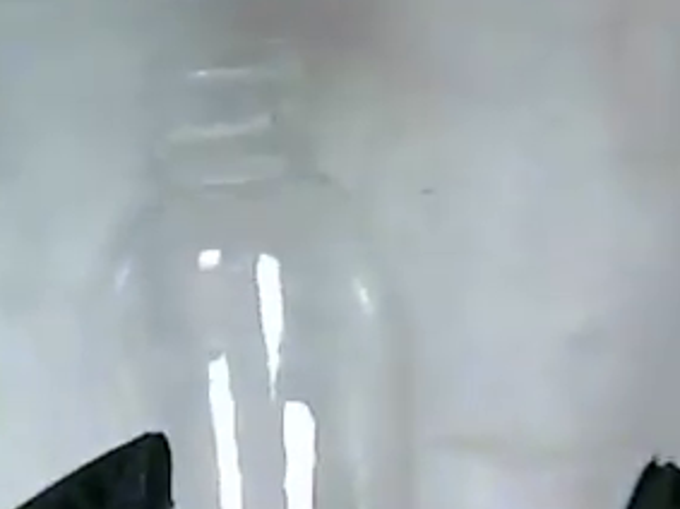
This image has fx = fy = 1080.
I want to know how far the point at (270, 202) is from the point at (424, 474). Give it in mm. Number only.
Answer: 53
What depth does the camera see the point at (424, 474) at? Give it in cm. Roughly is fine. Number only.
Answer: 18
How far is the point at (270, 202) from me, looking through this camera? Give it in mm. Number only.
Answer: 155
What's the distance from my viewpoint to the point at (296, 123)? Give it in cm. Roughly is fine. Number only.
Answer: 15
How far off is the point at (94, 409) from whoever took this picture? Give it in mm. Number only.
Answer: 158
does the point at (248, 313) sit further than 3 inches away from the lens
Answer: Yes
